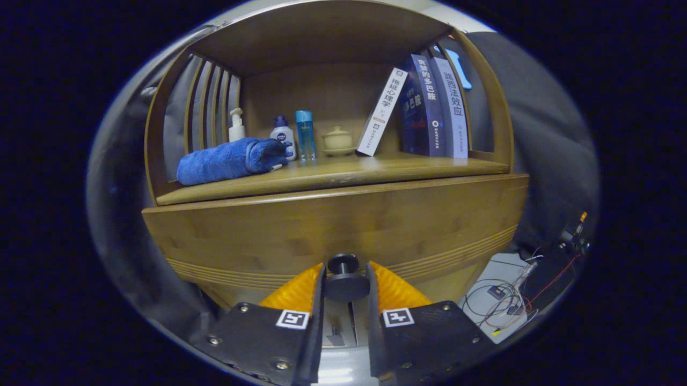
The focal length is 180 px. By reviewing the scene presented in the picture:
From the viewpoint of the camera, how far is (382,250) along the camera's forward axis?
0.17 meters

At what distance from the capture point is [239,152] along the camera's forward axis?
19.1 centimetres

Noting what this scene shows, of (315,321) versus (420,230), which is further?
(420,230)

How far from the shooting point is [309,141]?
1.324 ft

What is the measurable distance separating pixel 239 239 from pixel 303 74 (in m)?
0.54

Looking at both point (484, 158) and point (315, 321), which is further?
point (484, 158)

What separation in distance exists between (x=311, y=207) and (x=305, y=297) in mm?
86

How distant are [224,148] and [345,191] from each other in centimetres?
18.7

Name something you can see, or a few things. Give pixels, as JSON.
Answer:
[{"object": "dark round drawer knob", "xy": [343, 279]}]

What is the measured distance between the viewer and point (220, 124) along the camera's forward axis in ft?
1.00

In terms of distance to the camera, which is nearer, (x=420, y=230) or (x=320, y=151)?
(x=420, y=230)

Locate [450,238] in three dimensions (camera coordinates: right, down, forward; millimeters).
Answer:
(126, 55, 184)

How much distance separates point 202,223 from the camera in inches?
5.65

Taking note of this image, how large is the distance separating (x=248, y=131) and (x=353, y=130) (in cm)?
31.9

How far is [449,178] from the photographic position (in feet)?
0.57

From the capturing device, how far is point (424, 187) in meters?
0.16

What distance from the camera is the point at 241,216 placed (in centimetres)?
14.6

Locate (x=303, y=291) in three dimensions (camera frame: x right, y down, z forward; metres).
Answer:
(-0.029, 0.070, 0.100)
